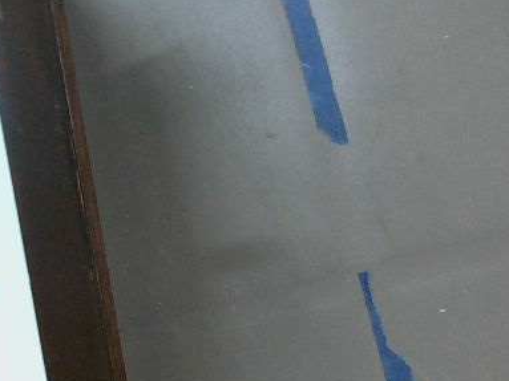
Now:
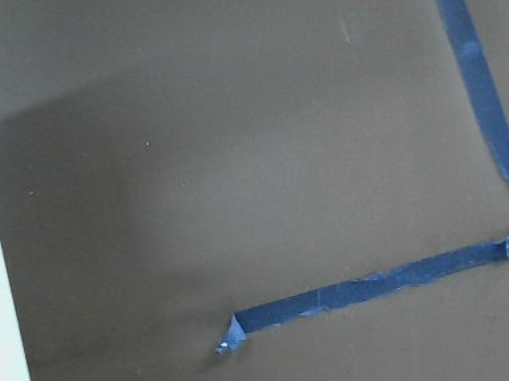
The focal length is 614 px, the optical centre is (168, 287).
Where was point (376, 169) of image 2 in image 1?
out of view
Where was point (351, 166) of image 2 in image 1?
out of view
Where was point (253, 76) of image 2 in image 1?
out of view
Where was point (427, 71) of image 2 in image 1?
out of view
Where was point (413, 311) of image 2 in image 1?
out of view
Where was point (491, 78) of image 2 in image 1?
out of view
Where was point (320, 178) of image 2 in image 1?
out of view
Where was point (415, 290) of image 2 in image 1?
out of view
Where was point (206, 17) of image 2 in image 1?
out of view
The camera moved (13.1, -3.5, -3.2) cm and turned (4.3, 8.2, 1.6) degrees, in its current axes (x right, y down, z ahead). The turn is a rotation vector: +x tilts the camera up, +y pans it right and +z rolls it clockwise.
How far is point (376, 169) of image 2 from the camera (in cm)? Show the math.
Match in image 1: out of view, so can't triangulate
Depth ≈ 24.6 cm
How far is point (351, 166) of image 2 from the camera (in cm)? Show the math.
Match in image 1: out of view, so can't triangulate
Depth ≈ 24.9 cm
